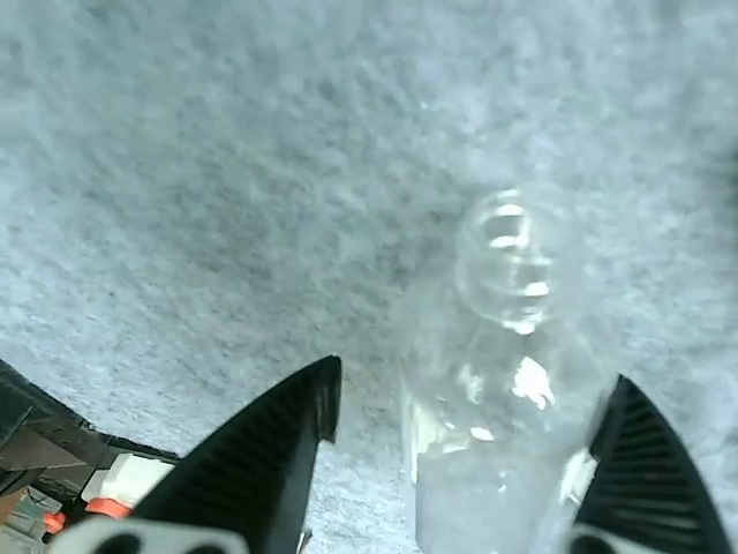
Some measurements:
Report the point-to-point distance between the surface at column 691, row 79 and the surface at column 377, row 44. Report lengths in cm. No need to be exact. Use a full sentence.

The distance separating the surface at column 691, row 79 and the surface at column 377, row 44 is roughly 5 cm.

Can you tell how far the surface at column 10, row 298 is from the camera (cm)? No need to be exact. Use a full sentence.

Relative to the camera, the surface at column 10, row 298 sits at a depth of 16 cm.

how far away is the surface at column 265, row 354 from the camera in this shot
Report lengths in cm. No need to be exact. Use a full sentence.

Judging by eye, the surface at column 265, row 354 is 16 cm from the camera.

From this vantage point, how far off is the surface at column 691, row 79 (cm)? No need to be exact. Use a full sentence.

The surface at column 691, row 79 sits 8 cm from the camera.

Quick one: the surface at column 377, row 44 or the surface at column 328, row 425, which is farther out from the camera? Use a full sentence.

Comparing the surface at column 377, row 44 and the surface at column 328, row 425, the more distant object is the surface at column 328, row 425.

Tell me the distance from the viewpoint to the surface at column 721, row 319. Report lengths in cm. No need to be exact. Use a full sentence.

The distance between the lens and the surface at column 721, row 319 is 11 cm.

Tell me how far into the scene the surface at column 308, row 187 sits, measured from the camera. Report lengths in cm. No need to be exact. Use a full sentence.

Looking through the camera, the surface at column 308, row 187 is about 11 cm away.

